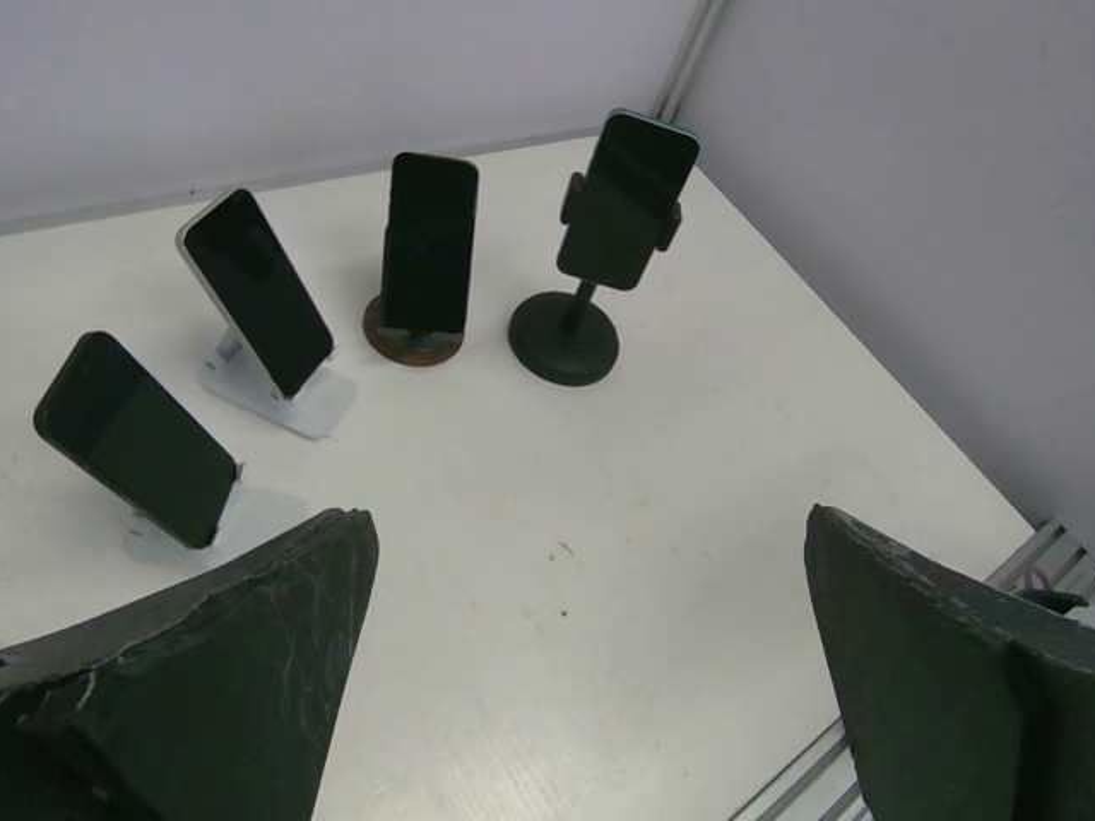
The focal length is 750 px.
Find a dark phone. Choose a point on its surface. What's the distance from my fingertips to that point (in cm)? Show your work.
Where the fingertips would meet: pixel (587, 509), depth ≈ 14.9 cm
Dark phone: pixel (108, 418), depth ≈ 40.6 cm
Forward = object depth - fingertip depth = 40.6 - 14.9 = 25.7 cm
Right of the fingertips ≈ -26.6 cm
Down from the fingertips ≈ -1.8 cm
Distance = sqrt(forward^2 + right^2 + down^2) = sqrt(25.7^2 + (-26.6)^2 + (-1.8)^2) = 37.0 cm
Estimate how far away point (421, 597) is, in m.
0.56
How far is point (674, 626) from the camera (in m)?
0.61
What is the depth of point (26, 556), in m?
0.49
